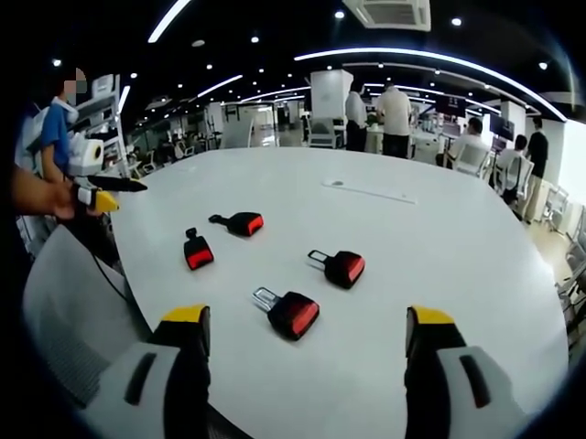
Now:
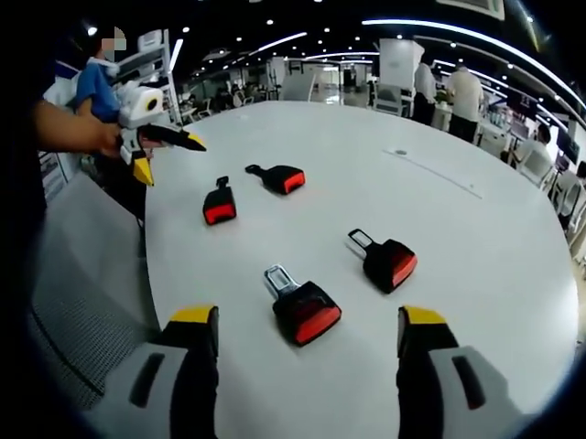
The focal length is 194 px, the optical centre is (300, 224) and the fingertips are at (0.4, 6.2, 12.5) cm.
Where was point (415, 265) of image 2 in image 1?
[364, 264]
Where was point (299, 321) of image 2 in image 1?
[291, 318]
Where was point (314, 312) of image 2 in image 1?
[300, 310]
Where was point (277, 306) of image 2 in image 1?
[271, 313]
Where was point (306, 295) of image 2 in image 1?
[291, 300]
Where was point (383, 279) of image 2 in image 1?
[341, 279]
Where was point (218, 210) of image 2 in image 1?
[198, 255]
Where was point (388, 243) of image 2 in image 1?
[339, 254]
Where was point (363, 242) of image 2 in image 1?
[321, 258]
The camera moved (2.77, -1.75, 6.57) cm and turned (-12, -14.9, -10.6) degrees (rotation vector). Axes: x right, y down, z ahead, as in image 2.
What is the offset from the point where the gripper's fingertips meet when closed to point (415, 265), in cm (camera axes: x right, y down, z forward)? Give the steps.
Same point in image 1: (364, 264)
Lens distortion: too large to triangulate
Depth by eye ~ 18.4 cm
Right of the camera ~ 12.7 cm
Down from the camera ~ 4.6 cm
Offset = (right, down, depth) - fingertips = (12.7, 4.6, 18.4) - (0.4, 6.2, 12.5) = (12.3, -1.6, 5.9) cm
Between the fingers? no
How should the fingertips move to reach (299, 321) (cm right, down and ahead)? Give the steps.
Same point in image 1: (291, 318)
Lens distortion: small
Corrected for the turn = (291, 318) rotated by (12, 14.9, 10.6) degrees = (328, 274)
Disparity in y = 274 - 321 = -47 px
Pixels from centre = 274 - 224 = 50 px
Depth = (focal length * move down - pixels from centre * move ahead) / disparity = (194 * (-1.75) - 50 * 6.57) / (-47) = (-339.5 - 328.5) / (-47) = -668 / (-47) = 14.2 cm
Right of the camera ~ 0.0 cm
Down from the camera ~ 7.9 cm
Offset = (right, down, depth) - fingertips = (0.0, 7.9, 14.2) - (0.4, 6.2, 12.5) = (-0.4, 1.7, 1.7) cm
Between the fingers? no
